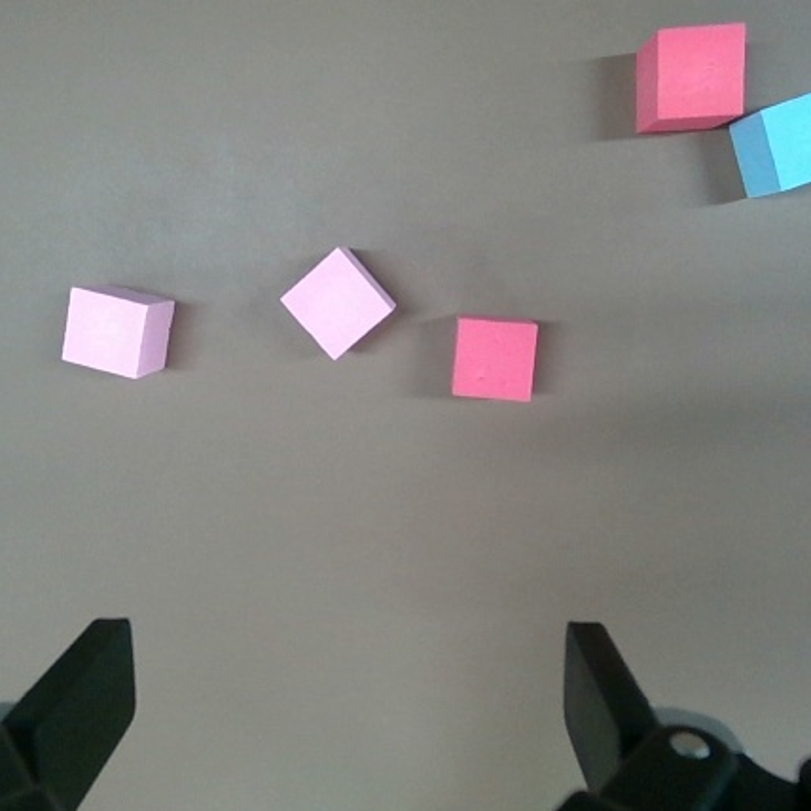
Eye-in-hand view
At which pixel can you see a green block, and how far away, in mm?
This image doesn't seem to have a green block in it.
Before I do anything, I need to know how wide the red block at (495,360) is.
60mm
